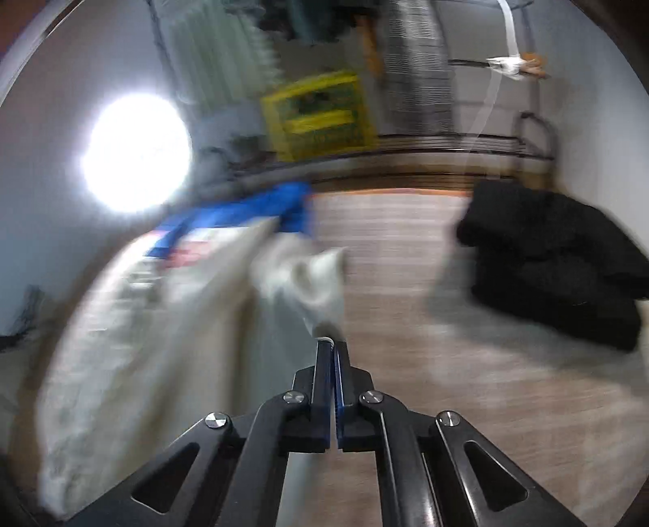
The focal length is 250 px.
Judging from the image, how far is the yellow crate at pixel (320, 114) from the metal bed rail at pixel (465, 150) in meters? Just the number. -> 0.513
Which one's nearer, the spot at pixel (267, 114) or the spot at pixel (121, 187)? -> spot at pixel (121, 187)
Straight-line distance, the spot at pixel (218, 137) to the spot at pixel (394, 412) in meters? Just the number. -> 1.189
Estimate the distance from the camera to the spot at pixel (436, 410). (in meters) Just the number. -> 0.125
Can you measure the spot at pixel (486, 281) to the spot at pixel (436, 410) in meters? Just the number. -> 0.107
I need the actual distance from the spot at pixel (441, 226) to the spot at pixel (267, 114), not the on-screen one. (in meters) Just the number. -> 0.776
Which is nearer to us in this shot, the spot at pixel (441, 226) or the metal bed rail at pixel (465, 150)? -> spot at pixel (441, 226)
